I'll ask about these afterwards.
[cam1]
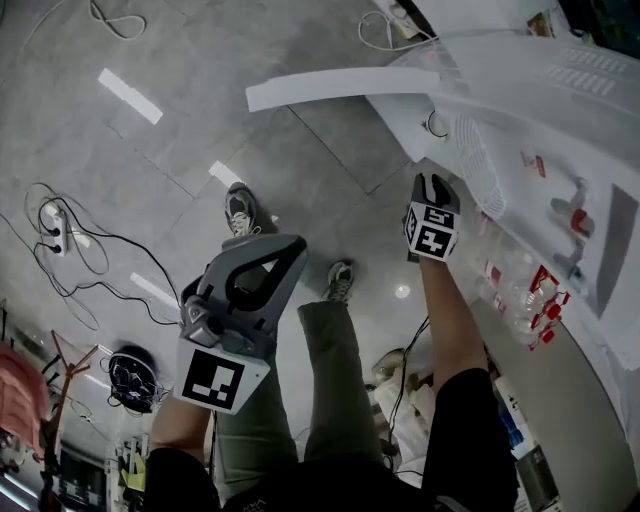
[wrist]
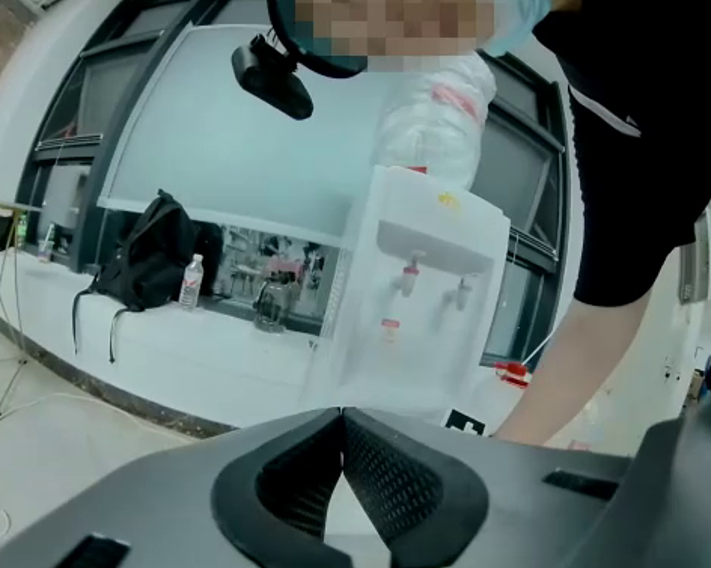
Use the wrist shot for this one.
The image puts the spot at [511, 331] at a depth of 141.0 centimetres.
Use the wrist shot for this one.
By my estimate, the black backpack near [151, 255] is 72.4 centimetres from the camera.
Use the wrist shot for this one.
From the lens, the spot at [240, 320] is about 88.1 centimetres away.
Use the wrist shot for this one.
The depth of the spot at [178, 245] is 76.8 centimetres.
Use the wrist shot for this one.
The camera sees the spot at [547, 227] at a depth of 129.9 centimetres.
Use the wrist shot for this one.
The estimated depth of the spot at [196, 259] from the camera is 81.1 centimetres.
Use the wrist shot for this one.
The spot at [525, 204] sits 127.9 centimetres from the camera.
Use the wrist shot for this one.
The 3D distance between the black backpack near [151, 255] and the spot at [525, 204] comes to 205.4 centimetres.
